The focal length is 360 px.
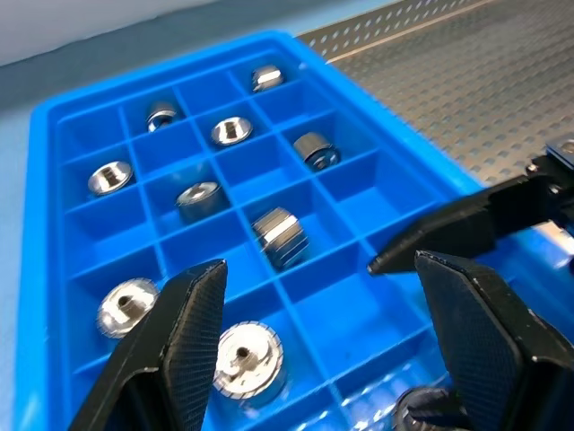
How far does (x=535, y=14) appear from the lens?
424mm

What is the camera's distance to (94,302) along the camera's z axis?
20.6cm

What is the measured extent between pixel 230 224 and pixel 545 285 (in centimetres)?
16.8

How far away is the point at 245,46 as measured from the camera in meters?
0.32

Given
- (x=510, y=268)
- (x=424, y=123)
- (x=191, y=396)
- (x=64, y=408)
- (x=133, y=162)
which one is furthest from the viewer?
(x=424, y=123)

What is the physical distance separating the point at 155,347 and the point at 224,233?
164mm

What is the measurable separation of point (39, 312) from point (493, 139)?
0.34m

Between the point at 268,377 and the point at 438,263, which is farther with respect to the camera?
the point at 268,377

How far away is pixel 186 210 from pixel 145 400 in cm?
18.2

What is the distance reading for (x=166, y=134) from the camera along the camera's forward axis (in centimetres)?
28.2

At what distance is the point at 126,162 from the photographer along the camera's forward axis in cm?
28.0

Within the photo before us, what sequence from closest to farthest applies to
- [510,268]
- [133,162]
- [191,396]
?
[191,396] → [510,268] → [133,162]

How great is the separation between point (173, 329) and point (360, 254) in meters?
0.15

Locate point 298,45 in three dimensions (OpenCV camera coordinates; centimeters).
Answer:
(0.9, -15.3, 30.8)

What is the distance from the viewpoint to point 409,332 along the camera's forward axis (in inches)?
7.26

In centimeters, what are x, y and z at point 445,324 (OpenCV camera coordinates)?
(4.0, 2.7, 8.9)

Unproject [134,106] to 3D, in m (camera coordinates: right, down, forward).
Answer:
(-0.135, -0.099, 0.307)

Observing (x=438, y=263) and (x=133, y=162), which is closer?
(x=438, y=263)

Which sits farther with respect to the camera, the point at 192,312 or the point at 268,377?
the point at 268,377

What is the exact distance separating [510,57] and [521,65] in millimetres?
19

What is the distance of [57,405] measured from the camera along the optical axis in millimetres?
139

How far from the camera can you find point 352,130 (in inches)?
10.14

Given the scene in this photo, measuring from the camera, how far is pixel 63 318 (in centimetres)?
17.0
